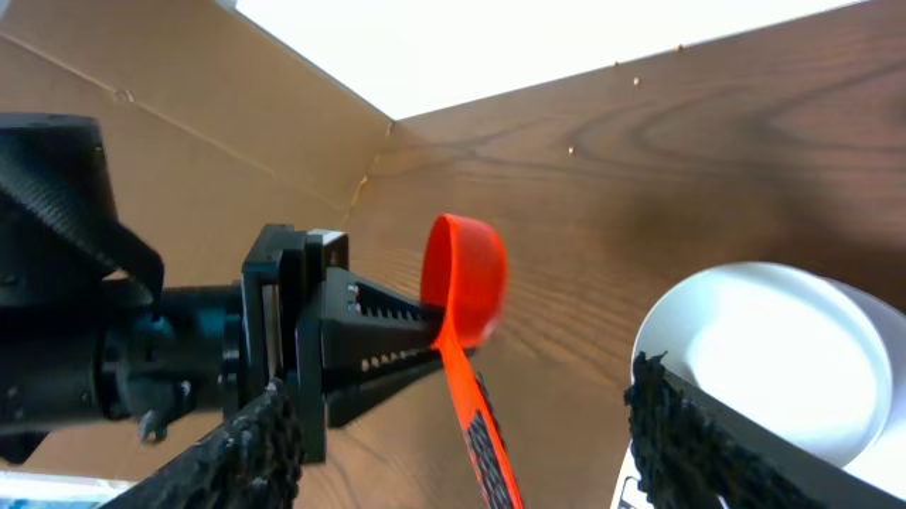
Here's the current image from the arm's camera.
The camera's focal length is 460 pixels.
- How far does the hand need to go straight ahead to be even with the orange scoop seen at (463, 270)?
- 3.7in.
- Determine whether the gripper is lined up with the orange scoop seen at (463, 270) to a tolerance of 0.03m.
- Yes.
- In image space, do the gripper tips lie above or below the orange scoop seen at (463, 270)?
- Below.
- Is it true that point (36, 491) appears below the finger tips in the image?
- Yes.
